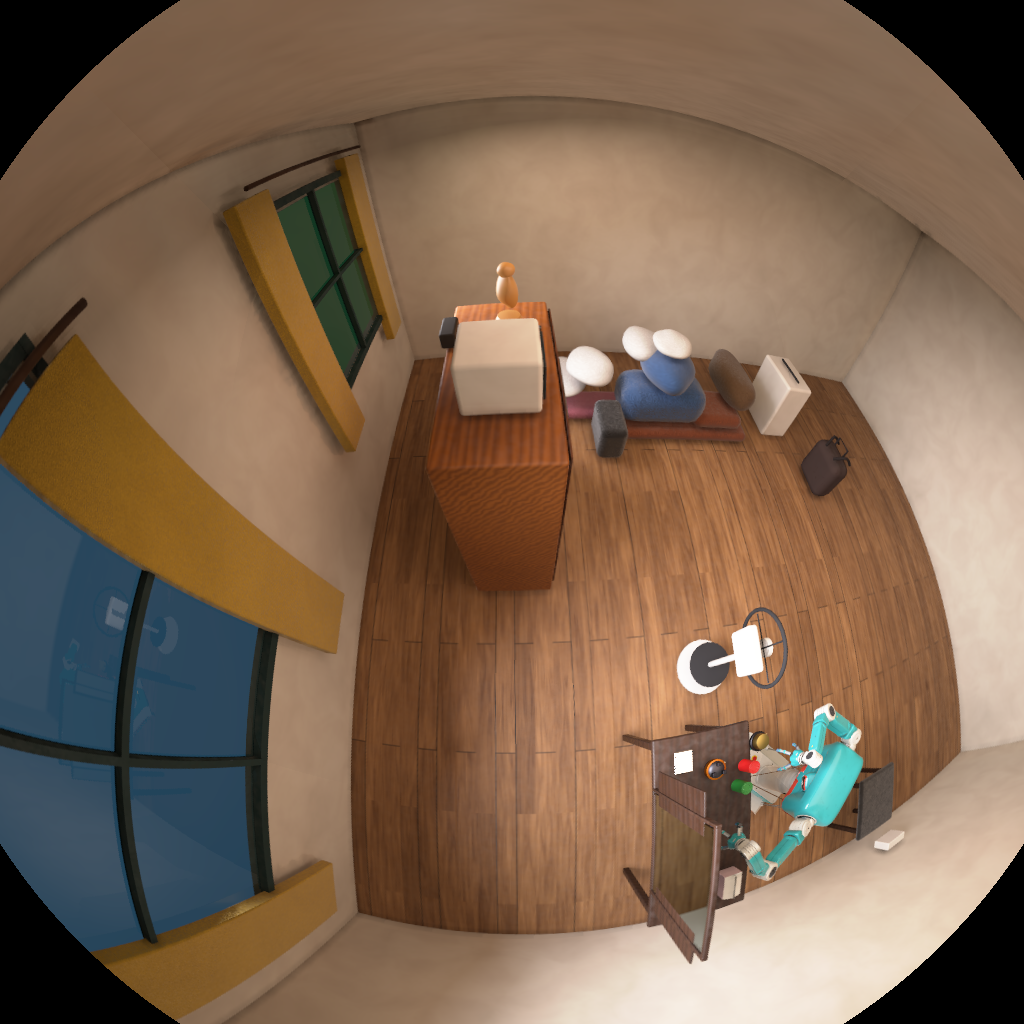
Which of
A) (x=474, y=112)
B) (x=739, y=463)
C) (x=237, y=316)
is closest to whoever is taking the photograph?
(x=237, y=316)

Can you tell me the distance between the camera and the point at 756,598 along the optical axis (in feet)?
7.928

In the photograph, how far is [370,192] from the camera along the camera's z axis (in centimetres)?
220.5

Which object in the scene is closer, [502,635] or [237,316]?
[237,316]

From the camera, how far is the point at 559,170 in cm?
213.1

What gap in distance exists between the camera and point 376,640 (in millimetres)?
2439

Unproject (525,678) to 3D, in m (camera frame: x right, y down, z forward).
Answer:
(0.090, 1.109, 2.279)

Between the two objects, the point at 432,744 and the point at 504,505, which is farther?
the point at 432,744

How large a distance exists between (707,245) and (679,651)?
3698 mm

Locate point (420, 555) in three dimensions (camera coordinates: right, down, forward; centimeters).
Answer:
(-70.5, 33.5, 276.3)

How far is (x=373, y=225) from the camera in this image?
2152 millimetres

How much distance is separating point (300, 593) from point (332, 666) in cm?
74.0

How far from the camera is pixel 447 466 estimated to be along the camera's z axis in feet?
4.328

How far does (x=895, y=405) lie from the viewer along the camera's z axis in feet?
9.090

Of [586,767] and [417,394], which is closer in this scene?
[586,767]

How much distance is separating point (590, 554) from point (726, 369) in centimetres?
220.8

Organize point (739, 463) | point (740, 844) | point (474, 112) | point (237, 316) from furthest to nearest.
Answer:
1. point (739, 463)
2. point (474, 112)
3. point (237, 316)
4. point (740, 844)

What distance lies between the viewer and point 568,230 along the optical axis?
265.4cm

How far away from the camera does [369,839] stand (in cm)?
168.5

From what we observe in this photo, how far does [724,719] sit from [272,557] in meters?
2.913

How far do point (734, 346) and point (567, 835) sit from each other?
5.137 metres

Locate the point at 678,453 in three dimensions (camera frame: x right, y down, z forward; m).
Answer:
(1.539, -0.541, 3.136)

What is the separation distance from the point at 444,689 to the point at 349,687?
68.1 centimetres
